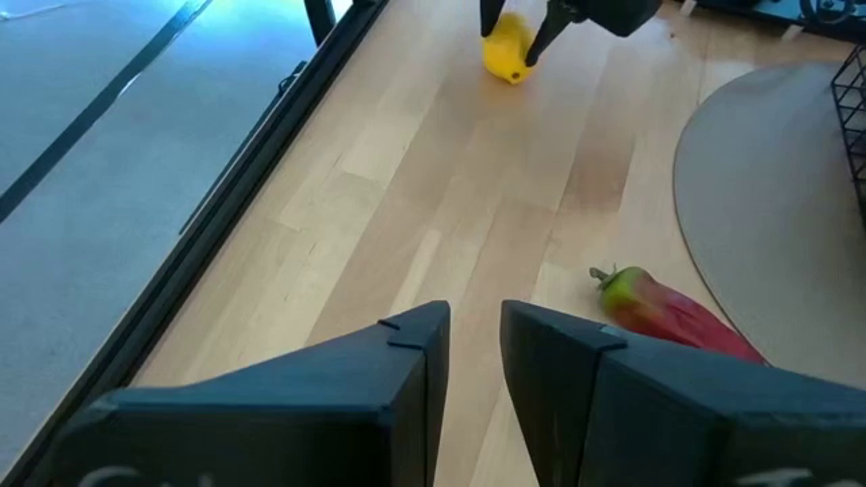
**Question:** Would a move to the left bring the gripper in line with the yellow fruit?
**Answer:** No

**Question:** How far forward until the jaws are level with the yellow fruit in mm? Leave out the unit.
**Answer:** 346

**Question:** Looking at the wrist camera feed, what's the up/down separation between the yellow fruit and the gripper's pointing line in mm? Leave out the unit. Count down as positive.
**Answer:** -93

